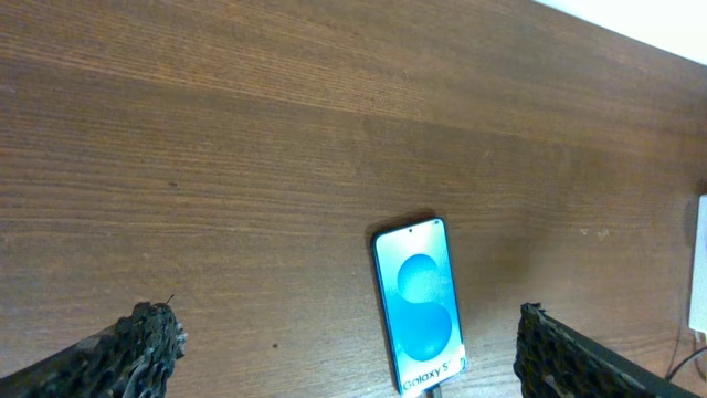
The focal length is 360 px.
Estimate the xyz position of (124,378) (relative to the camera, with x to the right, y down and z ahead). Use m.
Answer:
(-0.048, 0.037, 0.074)

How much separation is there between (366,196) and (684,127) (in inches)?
20.38

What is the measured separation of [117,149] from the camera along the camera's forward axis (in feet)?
0.767

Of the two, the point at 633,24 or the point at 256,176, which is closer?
the point at 256,176

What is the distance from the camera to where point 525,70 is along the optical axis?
14.94 inches

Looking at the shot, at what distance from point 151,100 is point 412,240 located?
22.8 cm

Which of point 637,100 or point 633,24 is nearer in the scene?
point 633,24

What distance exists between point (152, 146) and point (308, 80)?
0.406 ft

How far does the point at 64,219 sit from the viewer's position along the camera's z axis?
224mm

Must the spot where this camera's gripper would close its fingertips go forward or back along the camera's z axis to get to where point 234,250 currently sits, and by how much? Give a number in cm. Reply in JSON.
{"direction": "forward", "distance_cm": 17.1}

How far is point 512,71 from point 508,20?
5.1 centimetres

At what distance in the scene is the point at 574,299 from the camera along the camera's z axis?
1.406ft

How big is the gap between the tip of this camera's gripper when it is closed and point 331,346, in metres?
0.225

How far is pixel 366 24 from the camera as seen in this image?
0.993 feet

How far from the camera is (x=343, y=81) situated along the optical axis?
29.6 cm

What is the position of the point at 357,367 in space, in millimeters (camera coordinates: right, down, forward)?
(3, 146, 312)

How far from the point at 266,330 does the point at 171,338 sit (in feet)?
0.647

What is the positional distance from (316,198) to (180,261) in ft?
0.358

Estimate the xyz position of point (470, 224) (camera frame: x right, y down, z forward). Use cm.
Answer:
(11.5, 2.5, 35.7)

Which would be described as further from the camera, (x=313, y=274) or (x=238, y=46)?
(x=313, y=274)

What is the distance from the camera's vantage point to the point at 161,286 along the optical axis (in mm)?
247

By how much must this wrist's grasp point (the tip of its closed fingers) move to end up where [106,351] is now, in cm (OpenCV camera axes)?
(-4.8, -0.4, -2.6)

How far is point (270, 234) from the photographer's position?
0.908ft

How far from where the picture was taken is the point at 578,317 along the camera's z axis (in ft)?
1.417

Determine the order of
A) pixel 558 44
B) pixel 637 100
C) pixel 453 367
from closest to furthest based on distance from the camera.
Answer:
pixel 453 367 → pixel 558 44 → pixel 637 100

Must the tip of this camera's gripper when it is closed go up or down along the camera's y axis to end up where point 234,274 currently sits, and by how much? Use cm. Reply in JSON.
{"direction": "down", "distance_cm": 2.2}

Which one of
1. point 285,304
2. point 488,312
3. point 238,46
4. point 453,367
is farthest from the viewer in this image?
point 488,312
